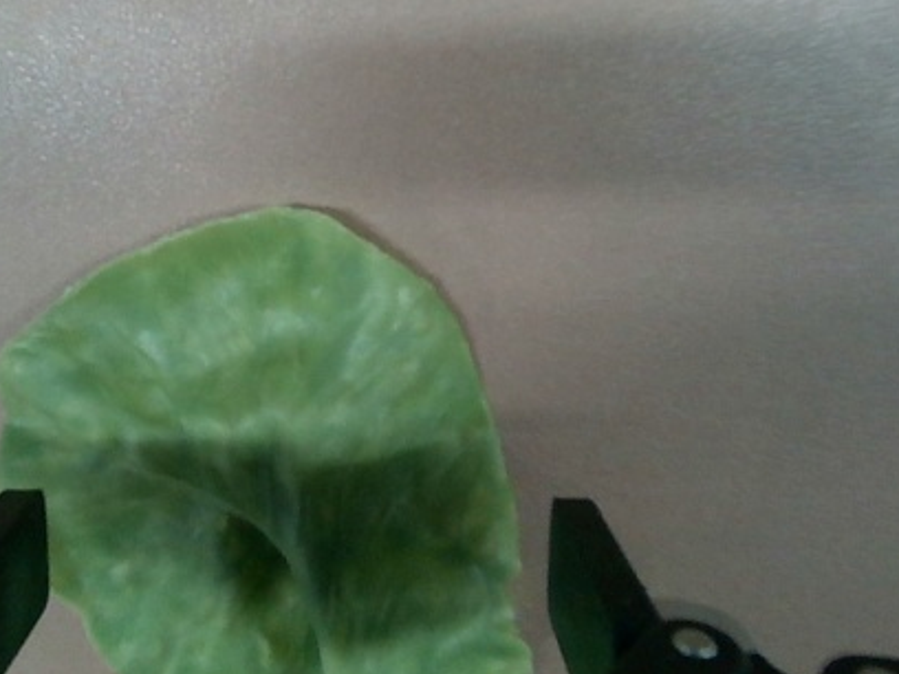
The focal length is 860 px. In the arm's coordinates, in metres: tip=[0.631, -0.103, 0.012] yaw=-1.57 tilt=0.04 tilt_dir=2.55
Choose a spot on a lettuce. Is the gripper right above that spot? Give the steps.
Lettuce: pixel (250, 417)
Going straight down, the gripper lands at: (298, 539)
Error right in the image ≈ -0.009 m
Error up in the image ≈ 0.022 m
Image right, in the arm's axes = (cos(yaw), sin(yaw)) = (cos(-1.57), sin(-1.57)) = (0.001, -1.000)
Image up, in the arm's axes = (-sin(yaw), cos(yaw)) = (1.000, 0.001)
Move = error right · image right + error up · image up = -0.009 · (0.001, -1.000) + 0.022 · (1.000, 0.001) = (0.022, 0.009) m
Target = tip + move = (0.631, -0.103) + (0.022, 0.009) = (0.653, -0.094) m
Length of the move = √(0.022² + 0.009²) = 0.024 m
Lined up (within 0.02 m)? 0.024 ≥ 0.02, so no
